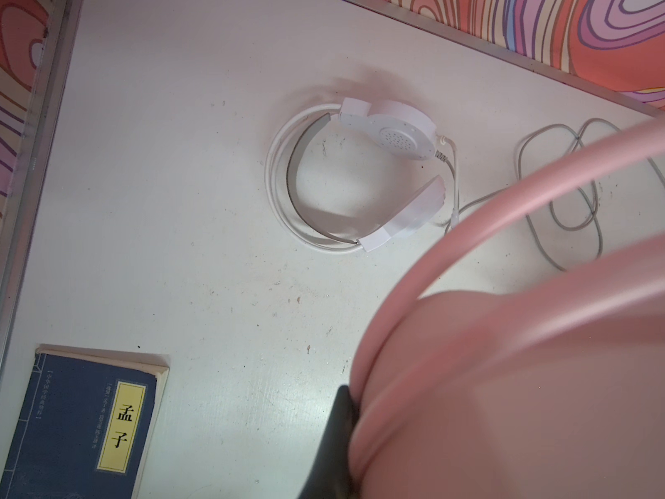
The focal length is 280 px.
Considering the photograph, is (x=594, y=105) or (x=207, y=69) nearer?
(x=207, y=69)

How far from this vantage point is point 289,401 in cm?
38.1

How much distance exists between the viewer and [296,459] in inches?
15.01

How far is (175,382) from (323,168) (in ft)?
1.042

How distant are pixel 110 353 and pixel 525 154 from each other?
2.121 feet

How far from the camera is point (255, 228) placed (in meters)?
0.380

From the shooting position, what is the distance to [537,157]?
442mm

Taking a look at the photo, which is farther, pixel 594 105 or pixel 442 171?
pixel 594 105

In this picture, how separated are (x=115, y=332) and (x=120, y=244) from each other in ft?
0.323

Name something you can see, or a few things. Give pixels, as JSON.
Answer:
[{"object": "pink padding", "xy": [561, 366]}]

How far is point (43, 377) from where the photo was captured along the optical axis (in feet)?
1.108

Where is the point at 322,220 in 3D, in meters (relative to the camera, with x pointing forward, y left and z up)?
(0.393, 0.011, 0.039)

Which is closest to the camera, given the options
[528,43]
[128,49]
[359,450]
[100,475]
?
[359,450]

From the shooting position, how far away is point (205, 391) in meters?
0.368

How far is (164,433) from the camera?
1.187 feet

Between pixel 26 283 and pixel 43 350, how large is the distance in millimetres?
73

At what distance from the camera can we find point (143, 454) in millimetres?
344

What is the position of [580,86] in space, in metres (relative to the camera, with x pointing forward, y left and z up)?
(0.468, -0.456, 0.280)
